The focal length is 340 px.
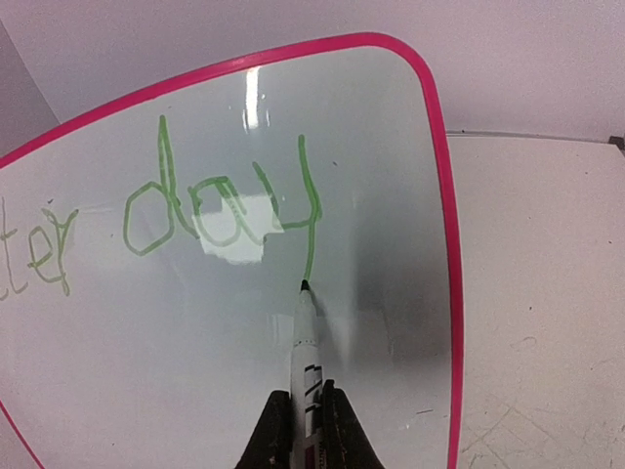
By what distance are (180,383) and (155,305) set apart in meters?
0.043

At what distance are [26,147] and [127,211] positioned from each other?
7.5 centimetres

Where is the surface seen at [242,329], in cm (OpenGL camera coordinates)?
(-2.7, -4.1, -14.1)

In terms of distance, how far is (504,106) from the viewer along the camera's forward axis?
0.428 metres

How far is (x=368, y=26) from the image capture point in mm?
393

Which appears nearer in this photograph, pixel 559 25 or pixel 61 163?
pixel 61 163

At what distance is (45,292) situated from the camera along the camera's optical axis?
0.479ft

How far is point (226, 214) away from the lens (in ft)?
0.437

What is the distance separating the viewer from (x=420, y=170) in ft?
0.404

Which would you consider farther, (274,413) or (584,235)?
(584,235)

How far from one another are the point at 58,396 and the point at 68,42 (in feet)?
2.068

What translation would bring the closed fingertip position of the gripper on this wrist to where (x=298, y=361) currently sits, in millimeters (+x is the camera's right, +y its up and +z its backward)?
(-4, 11, -10)

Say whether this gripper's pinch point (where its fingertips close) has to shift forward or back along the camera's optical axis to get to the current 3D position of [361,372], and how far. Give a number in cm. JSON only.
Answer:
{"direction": "forward", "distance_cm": 4.8}

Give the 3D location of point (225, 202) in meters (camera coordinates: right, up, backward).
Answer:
(-0.032, 0.013, -0.132)

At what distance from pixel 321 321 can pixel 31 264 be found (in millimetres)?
159

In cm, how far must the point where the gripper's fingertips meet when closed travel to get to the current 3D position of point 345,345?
4.9

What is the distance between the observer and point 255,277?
0.452ft

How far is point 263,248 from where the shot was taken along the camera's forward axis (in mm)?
135

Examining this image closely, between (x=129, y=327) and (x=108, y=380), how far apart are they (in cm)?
4.4

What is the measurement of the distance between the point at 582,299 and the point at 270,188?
0.320 metres

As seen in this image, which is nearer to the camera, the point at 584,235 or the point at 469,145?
the point at 584,235

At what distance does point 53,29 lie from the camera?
0.434 m

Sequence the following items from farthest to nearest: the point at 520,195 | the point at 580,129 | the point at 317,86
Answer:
the point at 580,129 > the point at 520,195 > the point at 317,86

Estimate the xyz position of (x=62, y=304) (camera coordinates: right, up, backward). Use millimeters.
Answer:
(-131, -37, -147)

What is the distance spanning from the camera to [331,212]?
13.0cm

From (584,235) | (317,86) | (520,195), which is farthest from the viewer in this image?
(520,195)

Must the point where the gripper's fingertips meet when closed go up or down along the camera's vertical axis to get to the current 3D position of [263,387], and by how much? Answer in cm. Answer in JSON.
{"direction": "down", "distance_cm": 1.9}
